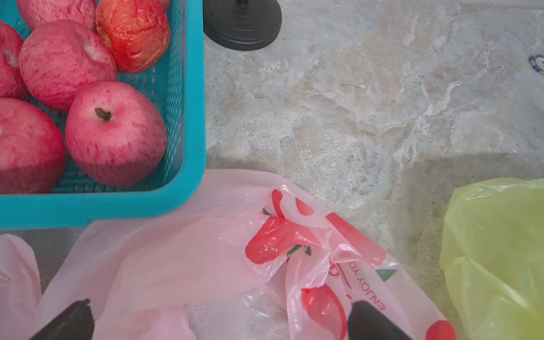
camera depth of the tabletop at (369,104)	344 mm.
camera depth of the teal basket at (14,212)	115 mm.
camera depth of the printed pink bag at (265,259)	196 mm.
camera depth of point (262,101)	305 mm.
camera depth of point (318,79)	339 mm.
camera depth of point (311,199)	239 mm.
